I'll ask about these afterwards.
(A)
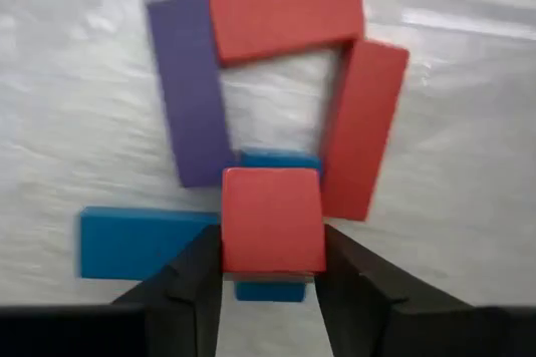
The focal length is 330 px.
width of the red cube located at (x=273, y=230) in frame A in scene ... 0.029 m.
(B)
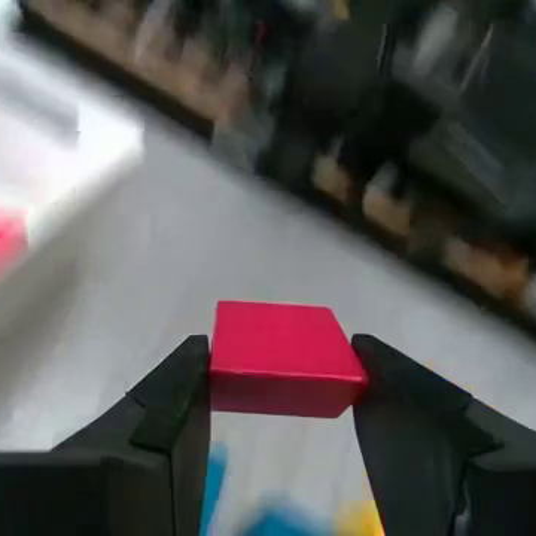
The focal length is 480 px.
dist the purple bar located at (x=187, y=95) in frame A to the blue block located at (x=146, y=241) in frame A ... 0.064 m.
